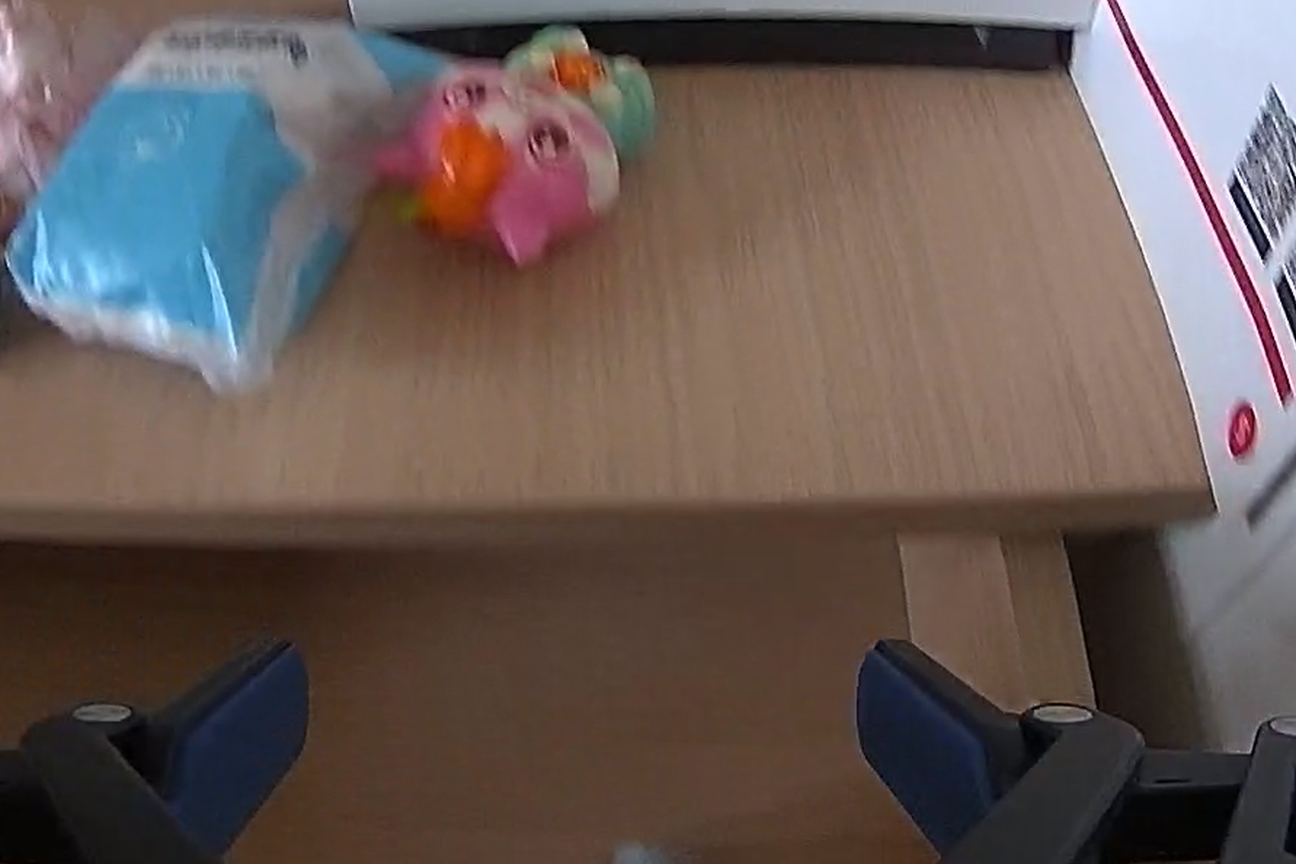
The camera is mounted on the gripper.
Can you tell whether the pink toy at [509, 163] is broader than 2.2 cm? yes
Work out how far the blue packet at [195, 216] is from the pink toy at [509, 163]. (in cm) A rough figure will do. About 7 cm.
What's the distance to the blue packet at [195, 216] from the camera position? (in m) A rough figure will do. It's 0.22 m away.
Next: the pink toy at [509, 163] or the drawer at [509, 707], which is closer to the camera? Looks like the pink toy.
